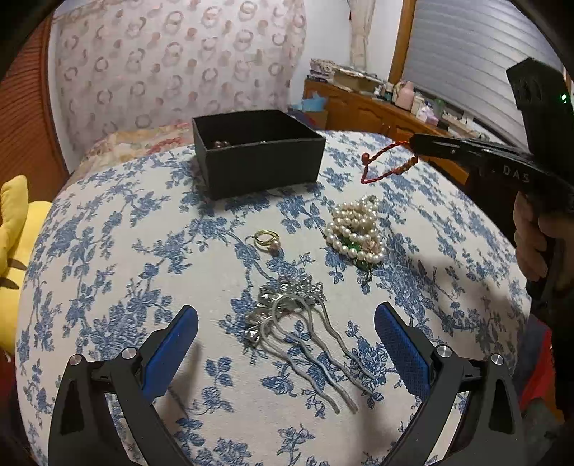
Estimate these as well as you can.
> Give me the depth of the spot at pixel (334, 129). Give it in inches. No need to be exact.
68 in
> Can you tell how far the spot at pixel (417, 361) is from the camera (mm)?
63 mm
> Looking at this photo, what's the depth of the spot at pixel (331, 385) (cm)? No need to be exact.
11 cm
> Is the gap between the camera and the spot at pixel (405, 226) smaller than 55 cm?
Yes
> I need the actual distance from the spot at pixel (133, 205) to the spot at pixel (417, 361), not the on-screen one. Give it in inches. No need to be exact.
11 in
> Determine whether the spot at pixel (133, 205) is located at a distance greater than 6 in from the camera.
Yes
